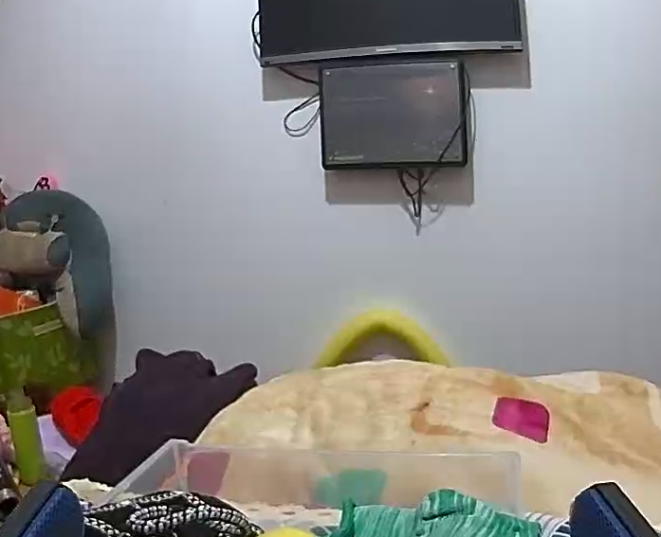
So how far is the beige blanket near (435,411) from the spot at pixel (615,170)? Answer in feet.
3.3 ft

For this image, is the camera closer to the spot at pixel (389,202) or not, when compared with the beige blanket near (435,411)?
no

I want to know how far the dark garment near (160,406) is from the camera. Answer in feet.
3.0 ft

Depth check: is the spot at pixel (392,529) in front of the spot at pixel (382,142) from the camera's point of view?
yes

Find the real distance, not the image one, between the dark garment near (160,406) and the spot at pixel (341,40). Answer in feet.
3.6 ft

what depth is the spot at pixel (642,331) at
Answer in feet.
4.9 ft

